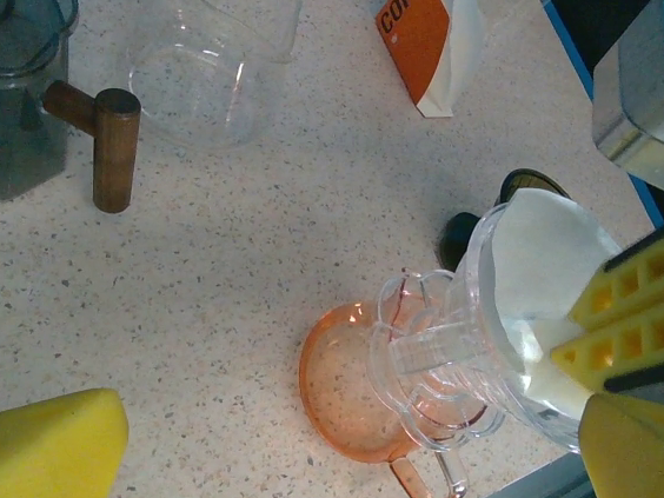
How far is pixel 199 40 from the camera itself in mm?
372

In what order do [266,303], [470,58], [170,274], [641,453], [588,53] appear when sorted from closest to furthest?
1. [641,453]
2. [170,274]
3. [266,303]
4. [470,58]
5. [588,53]

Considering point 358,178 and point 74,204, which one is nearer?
point 74,204

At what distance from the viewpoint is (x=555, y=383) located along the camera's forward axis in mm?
159

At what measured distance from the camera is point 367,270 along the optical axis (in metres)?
0.36

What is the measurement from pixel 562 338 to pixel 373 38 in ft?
1.36

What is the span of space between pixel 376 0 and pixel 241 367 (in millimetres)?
442

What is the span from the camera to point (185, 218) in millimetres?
305

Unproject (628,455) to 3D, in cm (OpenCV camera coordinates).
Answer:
(5.1, 3.6, 7.7)

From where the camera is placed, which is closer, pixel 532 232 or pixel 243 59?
pixel 532 232

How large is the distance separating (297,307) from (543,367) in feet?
0.61

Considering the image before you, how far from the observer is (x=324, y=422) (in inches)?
11.54

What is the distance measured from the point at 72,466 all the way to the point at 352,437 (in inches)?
9.54

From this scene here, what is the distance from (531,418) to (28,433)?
0.15 metres

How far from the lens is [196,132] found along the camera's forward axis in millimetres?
335

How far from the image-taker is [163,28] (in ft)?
1.18

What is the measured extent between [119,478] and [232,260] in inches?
5.46

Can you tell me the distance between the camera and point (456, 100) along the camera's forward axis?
488 millimetres

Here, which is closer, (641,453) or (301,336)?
(641,453)

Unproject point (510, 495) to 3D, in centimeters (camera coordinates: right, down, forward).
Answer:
(13.5, 18.6, 34.0)

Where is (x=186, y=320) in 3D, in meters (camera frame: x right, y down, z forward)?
(-0.088, 0.043, 0.279)

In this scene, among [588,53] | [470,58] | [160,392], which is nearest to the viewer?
[160,392]

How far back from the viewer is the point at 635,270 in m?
0.15
